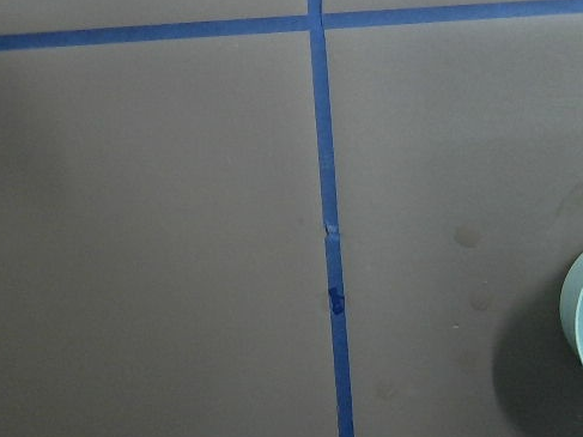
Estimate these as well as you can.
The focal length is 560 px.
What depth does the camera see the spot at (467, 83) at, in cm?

34.7

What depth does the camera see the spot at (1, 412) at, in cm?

36.4

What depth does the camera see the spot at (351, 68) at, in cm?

34.6

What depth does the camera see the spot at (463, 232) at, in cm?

35.6

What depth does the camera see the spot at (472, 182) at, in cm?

35.3

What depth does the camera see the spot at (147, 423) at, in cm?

36.5

